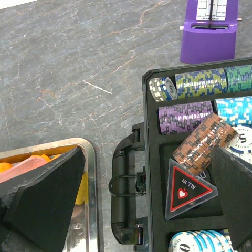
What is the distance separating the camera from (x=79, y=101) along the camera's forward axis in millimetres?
415

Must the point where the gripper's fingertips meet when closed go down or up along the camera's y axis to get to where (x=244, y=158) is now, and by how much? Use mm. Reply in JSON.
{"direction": "down", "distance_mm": 20}

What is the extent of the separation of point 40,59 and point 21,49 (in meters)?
0.065

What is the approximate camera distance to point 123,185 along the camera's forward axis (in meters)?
0.305

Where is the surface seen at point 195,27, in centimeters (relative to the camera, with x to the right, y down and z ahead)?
(10.8, -15.5, 34.4)

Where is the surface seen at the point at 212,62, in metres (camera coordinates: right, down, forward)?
(0.125, -0.091, 0.316)

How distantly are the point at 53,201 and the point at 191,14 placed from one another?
33.5cm

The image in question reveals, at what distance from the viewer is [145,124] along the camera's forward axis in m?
0.302

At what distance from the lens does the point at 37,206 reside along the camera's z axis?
0.296 feet

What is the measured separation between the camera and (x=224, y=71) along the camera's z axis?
29.3cm

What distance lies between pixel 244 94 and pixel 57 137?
0.297 metres

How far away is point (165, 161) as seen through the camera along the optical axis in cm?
27.8

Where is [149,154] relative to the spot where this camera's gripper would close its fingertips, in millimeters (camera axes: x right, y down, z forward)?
(16, 19, 134)

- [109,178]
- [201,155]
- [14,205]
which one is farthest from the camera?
[109,178]

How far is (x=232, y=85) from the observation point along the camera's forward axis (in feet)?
0.939

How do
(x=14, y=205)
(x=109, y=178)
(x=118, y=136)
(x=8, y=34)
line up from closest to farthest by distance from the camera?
(x=14, y=205) < (x=109, y=178) < (x=118, y=136) < (x=8, y=34)

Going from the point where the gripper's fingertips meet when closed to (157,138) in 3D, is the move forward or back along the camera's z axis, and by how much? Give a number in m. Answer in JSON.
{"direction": "forward", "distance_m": 0.140}

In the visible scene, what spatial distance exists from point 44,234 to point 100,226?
9.14 inches

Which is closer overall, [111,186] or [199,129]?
[199,129]

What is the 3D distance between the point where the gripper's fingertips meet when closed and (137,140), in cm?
15.4

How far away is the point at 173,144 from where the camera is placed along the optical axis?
284mm

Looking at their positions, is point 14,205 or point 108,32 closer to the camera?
point 14,205

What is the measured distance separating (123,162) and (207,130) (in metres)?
0.130

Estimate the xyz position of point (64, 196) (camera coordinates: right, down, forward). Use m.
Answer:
(-0.030, 0.036, 0.118)

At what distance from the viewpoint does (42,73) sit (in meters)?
0.470

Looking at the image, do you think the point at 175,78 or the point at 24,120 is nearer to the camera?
the point at 175,78

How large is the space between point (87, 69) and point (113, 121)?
0.132m
